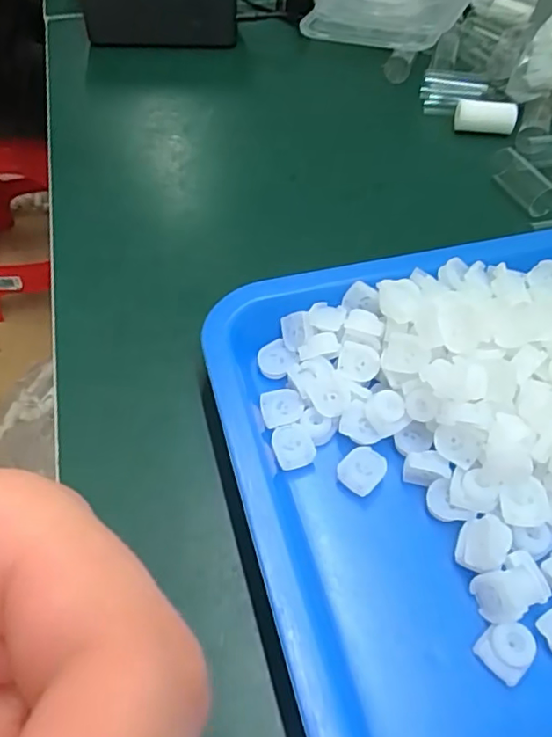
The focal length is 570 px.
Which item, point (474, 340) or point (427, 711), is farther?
point (474, 340)

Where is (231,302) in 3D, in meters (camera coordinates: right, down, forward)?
(-0.021, -0.031, 0.267)

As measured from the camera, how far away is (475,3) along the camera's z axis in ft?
1.77

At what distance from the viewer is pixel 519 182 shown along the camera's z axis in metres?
0.40

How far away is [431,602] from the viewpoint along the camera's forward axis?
20.8 centimetres

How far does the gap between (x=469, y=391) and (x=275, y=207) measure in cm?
37.0

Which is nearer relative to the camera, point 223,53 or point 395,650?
point 395,650

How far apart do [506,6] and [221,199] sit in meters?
0.35

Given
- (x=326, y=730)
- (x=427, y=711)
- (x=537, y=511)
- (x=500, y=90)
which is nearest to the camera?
(x=326, y=730)

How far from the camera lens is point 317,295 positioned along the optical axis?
0.905ft

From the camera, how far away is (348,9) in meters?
0.52

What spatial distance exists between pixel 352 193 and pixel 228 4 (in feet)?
0.63

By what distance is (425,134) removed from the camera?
0.46 m

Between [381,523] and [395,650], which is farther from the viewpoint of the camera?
[381,523]

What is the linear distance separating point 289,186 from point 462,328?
0.33m

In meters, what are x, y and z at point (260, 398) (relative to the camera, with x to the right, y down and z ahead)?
(-0.007, 0.014, 0.254)

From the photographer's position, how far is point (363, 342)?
0.26m

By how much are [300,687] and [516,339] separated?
157 mm

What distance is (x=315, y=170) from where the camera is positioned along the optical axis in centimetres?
51.7

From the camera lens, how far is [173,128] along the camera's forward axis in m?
0.42

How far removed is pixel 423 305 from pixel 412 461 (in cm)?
6.7

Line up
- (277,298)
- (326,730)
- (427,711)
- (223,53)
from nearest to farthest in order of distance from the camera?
(326,730) < (427,711) < (277,298) < (223,53)

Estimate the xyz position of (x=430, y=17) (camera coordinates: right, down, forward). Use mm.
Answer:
(133, -302, 488)
